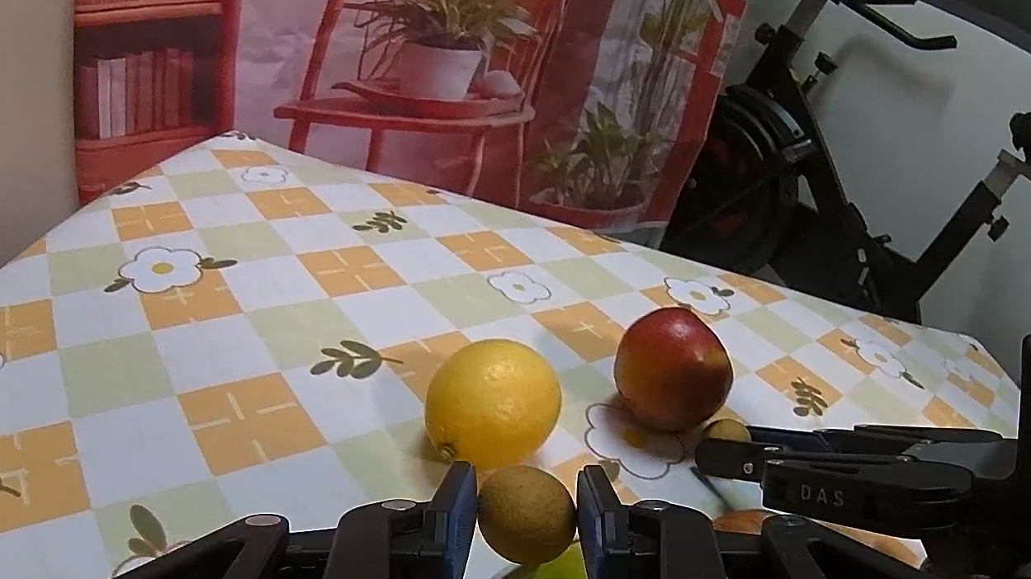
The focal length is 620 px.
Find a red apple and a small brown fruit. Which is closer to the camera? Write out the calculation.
Red apple: pixel (672, 369), depth ~ 29.0 cm
Small brown fruit: pixel (527, 522), depth ~ 13.7 cm
Comparison: 13.7 < 29.0
Answer: small brown fruit
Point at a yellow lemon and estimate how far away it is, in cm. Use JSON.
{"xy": [494, 402], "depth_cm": 24.6}
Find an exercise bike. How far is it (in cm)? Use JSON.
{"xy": [819, 164], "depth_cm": 122.1}
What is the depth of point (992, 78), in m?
1.03
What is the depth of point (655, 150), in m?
1.26
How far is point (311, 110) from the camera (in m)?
0.78
